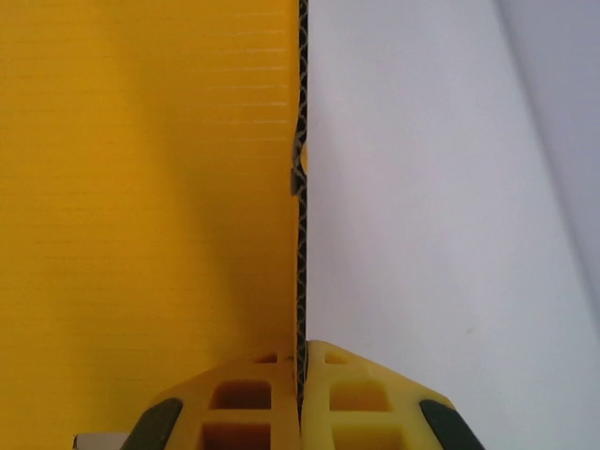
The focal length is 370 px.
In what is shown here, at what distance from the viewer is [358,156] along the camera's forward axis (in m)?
0.240

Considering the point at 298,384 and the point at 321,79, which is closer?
the point at 298,384

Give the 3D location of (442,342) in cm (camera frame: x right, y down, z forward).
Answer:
(10.2, 8.6, 26.5)

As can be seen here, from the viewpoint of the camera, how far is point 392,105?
26.8 cm

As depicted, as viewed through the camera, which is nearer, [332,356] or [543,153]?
[332,356]

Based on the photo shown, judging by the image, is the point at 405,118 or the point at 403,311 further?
the point at 405,118

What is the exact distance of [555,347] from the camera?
368 millimetres

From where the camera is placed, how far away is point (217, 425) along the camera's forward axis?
0.192 feet

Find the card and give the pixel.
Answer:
[150, 188]

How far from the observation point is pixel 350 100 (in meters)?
0.243

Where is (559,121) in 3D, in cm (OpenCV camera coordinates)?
(28.9, -11.6, 40.8)

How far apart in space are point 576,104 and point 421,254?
287mm

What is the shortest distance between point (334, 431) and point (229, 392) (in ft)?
0.078

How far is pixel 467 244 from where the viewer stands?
30.0 centimetres

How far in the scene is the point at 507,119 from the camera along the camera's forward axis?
37.5cm

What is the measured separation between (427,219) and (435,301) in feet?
0.197

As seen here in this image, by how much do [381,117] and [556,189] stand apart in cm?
29.7

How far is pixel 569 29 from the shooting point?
37.1 centimetres
